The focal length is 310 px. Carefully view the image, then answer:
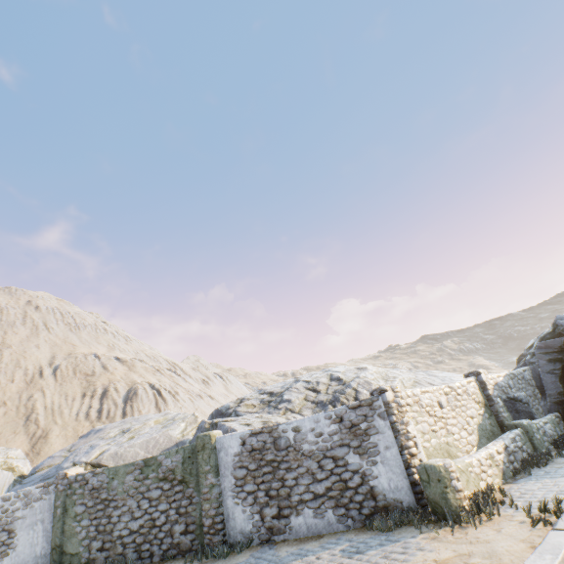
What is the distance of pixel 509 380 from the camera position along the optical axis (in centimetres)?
1398

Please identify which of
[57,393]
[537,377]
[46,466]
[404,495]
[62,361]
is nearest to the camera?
[404,495]

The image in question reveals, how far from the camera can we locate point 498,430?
11.4 meters

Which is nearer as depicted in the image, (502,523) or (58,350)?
(502,523)

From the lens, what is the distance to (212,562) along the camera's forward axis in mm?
8070

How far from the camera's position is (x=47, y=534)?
36.2ft

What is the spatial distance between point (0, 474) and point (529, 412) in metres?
24.4

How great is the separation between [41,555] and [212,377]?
69238 mm

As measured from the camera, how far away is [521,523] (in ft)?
19.5

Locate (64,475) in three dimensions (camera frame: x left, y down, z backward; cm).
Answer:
(814, 728, -1154)

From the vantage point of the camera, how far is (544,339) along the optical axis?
15.0 metres

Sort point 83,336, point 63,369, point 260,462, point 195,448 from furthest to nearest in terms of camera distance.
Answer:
point 83,336
point 63,369
point 195,448
point 260,462

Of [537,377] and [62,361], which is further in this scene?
[62,361]

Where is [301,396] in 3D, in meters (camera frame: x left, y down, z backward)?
(-1.13, 6.67, -17.84)

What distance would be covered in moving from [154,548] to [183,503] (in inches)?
61.0

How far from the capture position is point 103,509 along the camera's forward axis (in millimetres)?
10598

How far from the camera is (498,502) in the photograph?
262 inches

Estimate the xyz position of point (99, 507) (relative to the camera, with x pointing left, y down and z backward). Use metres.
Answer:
(6.35, 7.89, -10.68)

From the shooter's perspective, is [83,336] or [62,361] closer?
[62,361]

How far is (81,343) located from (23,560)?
60.2 m

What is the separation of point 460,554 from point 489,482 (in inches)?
151

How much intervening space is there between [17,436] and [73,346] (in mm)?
29217

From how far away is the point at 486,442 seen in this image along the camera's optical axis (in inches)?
417
